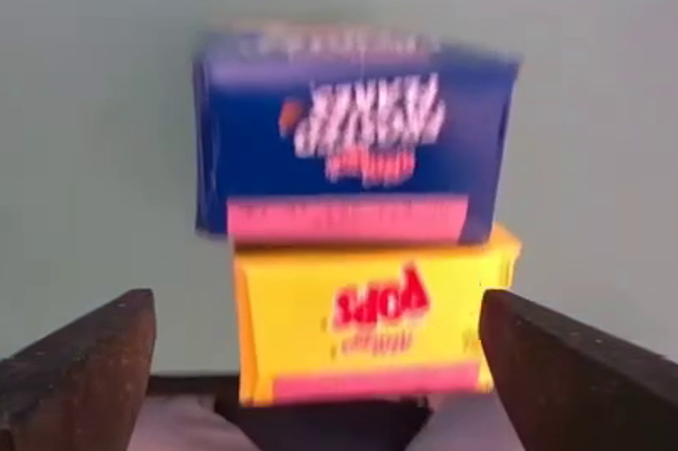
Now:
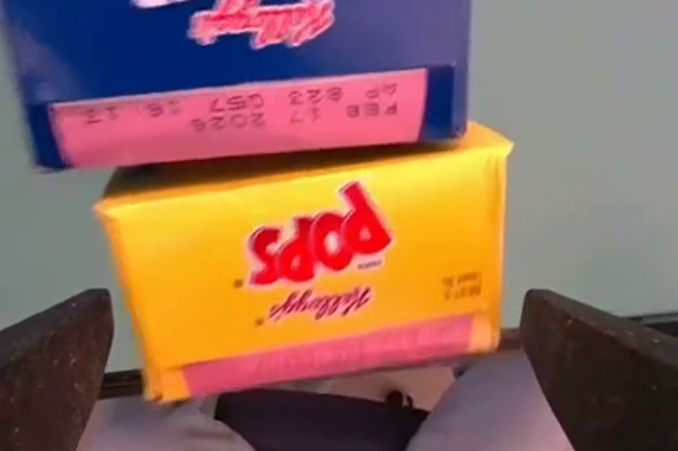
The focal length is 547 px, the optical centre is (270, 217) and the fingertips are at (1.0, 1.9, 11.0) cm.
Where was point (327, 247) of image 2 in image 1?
[387, 306]
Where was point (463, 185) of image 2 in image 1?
[484, 272]
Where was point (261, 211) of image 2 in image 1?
[347, 277]
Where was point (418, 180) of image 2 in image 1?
[453, 266]
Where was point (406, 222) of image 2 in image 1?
[442, 294]
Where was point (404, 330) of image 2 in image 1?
[432, 369]
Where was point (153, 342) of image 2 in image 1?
[260, 361]
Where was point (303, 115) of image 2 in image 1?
[385, 220]
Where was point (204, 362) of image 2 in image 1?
[291, 377]
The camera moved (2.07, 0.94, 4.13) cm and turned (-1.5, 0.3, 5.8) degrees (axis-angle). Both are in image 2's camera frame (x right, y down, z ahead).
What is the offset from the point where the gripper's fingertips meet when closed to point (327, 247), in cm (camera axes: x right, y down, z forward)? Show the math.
Same point in image 1: (387, 306)
Lens distortion: small
Without the rotation = (387, 306) rotated by (1.5, -0.3, -5.8) degrees = (391, 279)
Parallax in x = 391 - 327 = 64 px
Pixels from centre = 391 - 270 = 121 px
Depth = (focal length * move right - pixels from centre * move ahead) / parallax = (547 * 2.07 - 121 * 4.13) / 64 = (1132.29 - 499.73) / 64 = 632.56 / 64 = 9.9 cm
Right of the camera = (x - centre x) * depth / focal length = (327 - 270) * 9.9 / 547 = 1.0 cm
Down from the camera = (y - centre y) * depth / focal length = (247 - 217) * 9.9 / 547 = 0.5 cm
From the fingertips = (right, down, depth) - fingertips = (1.0, 0.5, 9.9) - (1.0, 1.9, 11.0) = (0.0, -1.4, -1.1) cm
Between the fingers? maybe
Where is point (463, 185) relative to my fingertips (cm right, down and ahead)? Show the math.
Same point in image 1: (484, 272)
Lens distortion: small
Without the rotation = (484, 272) rotated by (1.5, -0.3, -5.8) degrees = (484, 236)
Parallax in y = 236 - 185 = 51 px
Pixels from centre = 236 - 217 = 19 px
Depth = (focal length * move down - pixels from centre * move ahead) / parallax = (547 * 0.94 - 19 * 4.13) / 51 = (514.18 - 78.47) / 51 = 435.71 / 51 = 8.5 cm
Right of the camera = (x - centre x) * depth / focal length = (463 - 270) * 8.5 / 547 = 3.0 cm
Down from the camera = (y - centre y) * depth / focal length = (185 - 217) * 8.5 / 547 = -0.5 cm
From the fingertips = (right, down, depth) - fingertips = (3.0, -0.5, 8.5) - (1.0, 1.9, 11.0) = (2.0, -2.4, -2.5) cm
Between the fingers? no
